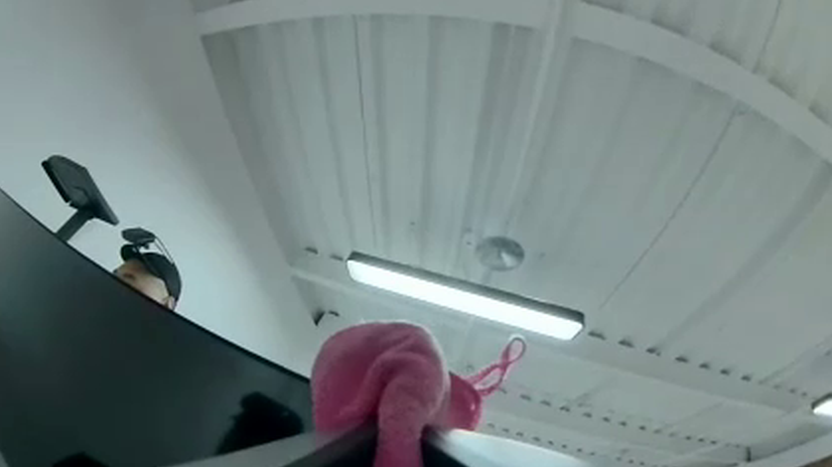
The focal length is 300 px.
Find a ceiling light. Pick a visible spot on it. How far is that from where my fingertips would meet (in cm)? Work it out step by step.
Where the fingertips would meet: at (379, 416), depth ≈ 10.7 cm
Ceiling light: at (455, 299), depth ≈ 137.9 cm
Forward = object depth − fingertip depth = 137.9 − 10.7 = 127.2 cm
Right of the fingertips ≈ 27.5 cm
Down from the fingertips ≈ 5.7 cm
Straight-line distance = √(forward² + right² + down²) = √(127.2² + 27.5² + 5.7²) = 130.3 cm
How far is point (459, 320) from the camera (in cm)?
222.1
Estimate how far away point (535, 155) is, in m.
1.139
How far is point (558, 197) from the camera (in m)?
1.231
